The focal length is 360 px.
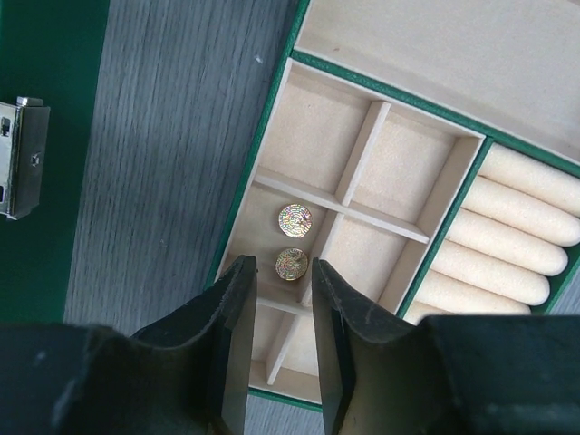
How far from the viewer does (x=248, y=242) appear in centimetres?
16.4

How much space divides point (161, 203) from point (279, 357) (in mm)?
91

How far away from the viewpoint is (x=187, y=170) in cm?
15.8

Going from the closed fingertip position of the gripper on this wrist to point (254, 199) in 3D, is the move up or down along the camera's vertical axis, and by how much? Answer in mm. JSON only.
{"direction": "up", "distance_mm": 27}

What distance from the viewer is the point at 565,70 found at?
5.96 inches

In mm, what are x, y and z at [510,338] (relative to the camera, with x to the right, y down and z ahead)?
(21, 11, 33)

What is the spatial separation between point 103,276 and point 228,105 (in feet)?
0.334

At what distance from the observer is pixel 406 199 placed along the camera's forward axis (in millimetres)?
163

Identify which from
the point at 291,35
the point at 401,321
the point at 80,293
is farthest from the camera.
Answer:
the point at 80,293

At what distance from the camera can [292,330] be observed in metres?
0.165

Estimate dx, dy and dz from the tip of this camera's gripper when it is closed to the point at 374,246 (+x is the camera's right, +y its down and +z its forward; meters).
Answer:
(0.043, -0.005, 0.019)

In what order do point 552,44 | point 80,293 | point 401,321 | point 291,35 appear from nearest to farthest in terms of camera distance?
point 401,321 → point 291,35 → point 552,44 → point 80,293

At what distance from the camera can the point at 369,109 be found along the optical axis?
14.9cm

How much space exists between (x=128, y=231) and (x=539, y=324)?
6.49 inches

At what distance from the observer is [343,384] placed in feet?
0.207

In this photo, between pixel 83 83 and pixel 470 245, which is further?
pixel 470 245

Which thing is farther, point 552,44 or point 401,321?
point 552,44

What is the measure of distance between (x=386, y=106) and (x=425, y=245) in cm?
6.1

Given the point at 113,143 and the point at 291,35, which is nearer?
the point at 291,35

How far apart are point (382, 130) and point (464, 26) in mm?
52

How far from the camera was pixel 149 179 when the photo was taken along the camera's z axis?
6.25 inches

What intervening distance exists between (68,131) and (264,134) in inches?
2.98

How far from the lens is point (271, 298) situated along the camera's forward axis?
15.6 centimetres

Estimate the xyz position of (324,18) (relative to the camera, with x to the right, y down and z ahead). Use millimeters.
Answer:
(13, -79, 140)

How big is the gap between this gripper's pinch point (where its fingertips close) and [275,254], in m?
0.018

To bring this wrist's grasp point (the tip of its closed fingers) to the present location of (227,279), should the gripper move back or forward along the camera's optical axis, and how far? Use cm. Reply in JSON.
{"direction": "back", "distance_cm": 3.9}

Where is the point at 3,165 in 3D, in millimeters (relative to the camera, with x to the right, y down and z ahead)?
(-82, -15, 100)
